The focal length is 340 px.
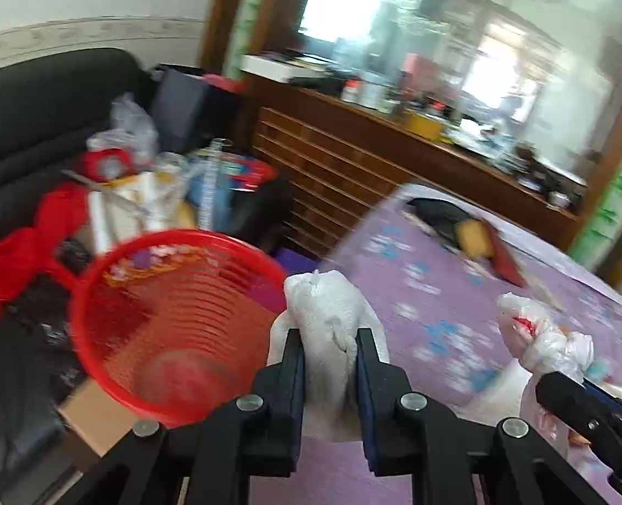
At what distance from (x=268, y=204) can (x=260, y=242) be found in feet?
0.439

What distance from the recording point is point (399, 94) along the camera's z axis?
95.9cm

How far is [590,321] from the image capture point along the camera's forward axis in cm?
49.8

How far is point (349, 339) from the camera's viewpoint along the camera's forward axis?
0.368 feet

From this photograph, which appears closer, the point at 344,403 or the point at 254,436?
the point at 254,436

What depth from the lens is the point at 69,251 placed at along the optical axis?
0.648 metres

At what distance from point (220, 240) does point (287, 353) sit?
0.824ft

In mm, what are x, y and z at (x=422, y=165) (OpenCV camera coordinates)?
(312, -245, 891)

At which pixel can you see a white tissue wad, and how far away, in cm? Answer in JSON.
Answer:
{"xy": [326, 315], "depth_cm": 11.6}

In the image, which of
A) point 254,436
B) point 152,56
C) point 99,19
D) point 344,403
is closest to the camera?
point 254,436

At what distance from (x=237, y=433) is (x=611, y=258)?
1.304 meters

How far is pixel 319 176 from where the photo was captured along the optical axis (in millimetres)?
1072

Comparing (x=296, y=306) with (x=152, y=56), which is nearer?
(x=296, y=306)

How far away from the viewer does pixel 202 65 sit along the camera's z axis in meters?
1.144

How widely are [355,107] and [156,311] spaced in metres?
0.801

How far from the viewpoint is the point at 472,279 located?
0.489 m

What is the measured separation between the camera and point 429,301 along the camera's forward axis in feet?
1.354

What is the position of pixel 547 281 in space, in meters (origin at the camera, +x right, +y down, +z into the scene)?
(0.489, 0.061, 0.569)

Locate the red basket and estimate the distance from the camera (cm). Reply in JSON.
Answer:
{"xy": [173, 315], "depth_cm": 38.5}
